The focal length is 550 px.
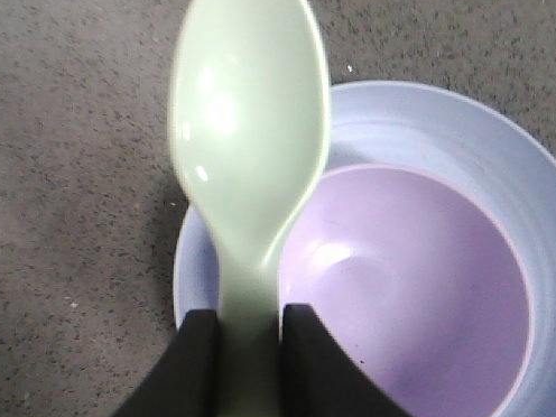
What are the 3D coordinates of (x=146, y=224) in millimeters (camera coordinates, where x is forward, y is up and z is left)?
(320, -9, 77)

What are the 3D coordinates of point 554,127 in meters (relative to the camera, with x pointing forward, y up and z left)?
(0.335, 0.048, -0.161)

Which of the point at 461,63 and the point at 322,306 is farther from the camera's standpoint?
the point at 461,63

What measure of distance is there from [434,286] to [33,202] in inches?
9.21

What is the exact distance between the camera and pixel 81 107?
337mm

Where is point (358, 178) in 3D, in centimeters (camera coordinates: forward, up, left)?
(28.3, 1.5, -4.1)

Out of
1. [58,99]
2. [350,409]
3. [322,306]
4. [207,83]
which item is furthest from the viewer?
[58,99]

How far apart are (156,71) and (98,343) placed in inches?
6.59

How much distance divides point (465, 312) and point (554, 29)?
0.188m

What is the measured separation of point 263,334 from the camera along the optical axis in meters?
0.108

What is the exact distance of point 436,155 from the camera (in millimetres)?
320

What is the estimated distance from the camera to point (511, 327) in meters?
0.260

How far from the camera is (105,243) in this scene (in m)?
0.318

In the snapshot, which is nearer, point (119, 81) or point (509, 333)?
point (509, 333)

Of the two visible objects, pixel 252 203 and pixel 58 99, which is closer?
pixel 252 203

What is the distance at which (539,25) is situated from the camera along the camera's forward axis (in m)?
0.350

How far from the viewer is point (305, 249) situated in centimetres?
30.1

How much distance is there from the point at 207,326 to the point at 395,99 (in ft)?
0.785

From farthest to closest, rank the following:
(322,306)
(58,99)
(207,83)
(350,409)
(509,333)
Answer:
(58,99)
(322,306)
(509,333)
(207,83)
(350,409)

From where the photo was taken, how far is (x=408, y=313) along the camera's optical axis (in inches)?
11.84

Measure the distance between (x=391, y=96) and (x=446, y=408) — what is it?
0.163 meters

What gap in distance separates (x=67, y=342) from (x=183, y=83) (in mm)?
246

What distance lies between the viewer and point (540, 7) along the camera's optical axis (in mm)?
353
